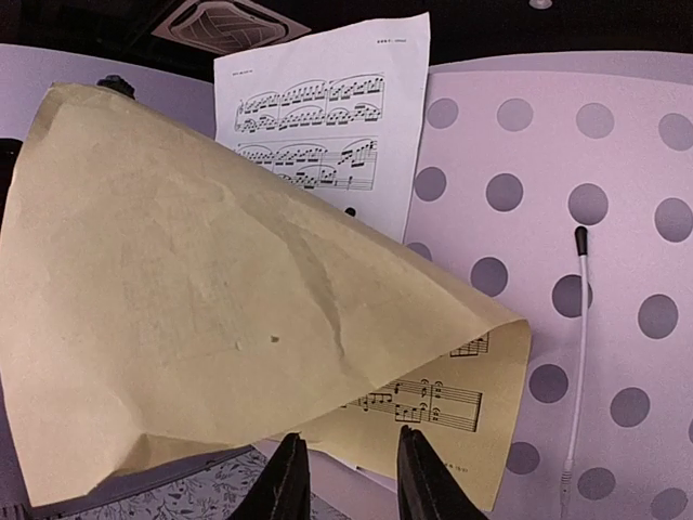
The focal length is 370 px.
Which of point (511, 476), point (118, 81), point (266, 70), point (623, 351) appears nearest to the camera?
point (623, 351)

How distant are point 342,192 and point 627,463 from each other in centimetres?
22.2

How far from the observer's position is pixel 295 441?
0.086 meters

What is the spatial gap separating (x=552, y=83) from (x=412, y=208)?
105 millimetres

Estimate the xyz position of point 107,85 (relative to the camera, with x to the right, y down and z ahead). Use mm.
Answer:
(-153, -110, 182)

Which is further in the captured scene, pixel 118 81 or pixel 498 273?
pixel 118 81

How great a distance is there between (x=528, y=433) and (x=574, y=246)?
9.2 centimetres

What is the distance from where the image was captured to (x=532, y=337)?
0.512 feet

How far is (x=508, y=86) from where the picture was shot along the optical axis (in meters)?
0.172

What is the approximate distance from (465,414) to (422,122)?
16.2cm

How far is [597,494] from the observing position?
124 millimetres

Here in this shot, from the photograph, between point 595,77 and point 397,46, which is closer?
point 595,77

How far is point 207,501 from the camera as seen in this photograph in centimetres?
65.2

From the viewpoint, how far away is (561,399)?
0.144 meters

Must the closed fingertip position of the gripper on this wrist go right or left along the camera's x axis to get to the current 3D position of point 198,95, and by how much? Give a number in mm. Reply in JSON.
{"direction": "left", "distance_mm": 337}

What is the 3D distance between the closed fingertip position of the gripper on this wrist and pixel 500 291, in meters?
0.109

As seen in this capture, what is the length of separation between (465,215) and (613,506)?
0.170 meters

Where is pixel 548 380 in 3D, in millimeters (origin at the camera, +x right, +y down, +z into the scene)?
(94, 57, 149)

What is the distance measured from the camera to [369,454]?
20.2 cm

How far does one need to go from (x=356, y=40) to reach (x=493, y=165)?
5.08 inches

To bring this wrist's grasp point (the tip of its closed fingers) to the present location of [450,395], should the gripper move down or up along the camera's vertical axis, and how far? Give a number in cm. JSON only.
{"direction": "down", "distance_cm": 2.0}

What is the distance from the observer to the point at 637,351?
12.3 centimetres

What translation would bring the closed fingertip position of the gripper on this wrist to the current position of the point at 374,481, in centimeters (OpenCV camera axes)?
(1.5, 8.9, 11.0)

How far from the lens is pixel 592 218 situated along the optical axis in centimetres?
14.1

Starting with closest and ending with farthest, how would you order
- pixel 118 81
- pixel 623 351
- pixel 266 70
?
1. pixel 623 351
2. pixel 118 81
3. pixel 266 70

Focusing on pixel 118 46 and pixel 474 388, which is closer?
pixel 474 388

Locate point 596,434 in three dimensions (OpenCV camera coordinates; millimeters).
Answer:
(115, 82, 130)
